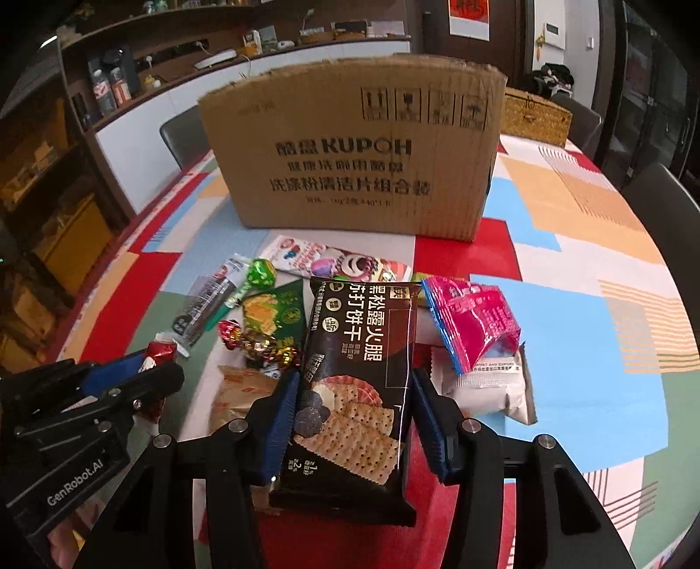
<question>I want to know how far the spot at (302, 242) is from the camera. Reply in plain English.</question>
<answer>The distance from the camera to the spot at (302, 242) comes out to 22.7 centimetres.</answer>
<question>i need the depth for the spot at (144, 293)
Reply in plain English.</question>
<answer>The distance from the camera to the spot at (144, 293) comes out to 23.1 centimetres.</answer>
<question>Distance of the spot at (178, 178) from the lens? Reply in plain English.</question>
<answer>The scene depth at the spot at (178, 178) is 40.3 centimetres.</answer>
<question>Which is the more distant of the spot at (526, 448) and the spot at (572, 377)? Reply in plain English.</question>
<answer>Looking at the spot at (526, 448) and the spot at (572, 377), the one further back is the spot at (572, 377).</answer>
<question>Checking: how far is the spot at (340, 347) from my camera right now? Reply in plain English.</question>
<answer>The camera is separated from the spot at (340, 347) by 11.6 centimetres.</answer>
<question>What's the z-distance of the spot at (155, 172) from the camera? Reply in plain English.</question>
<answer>Along the camera's viewing axis, the spot at (155, 172) is 74.6 centimetres out.</answer>
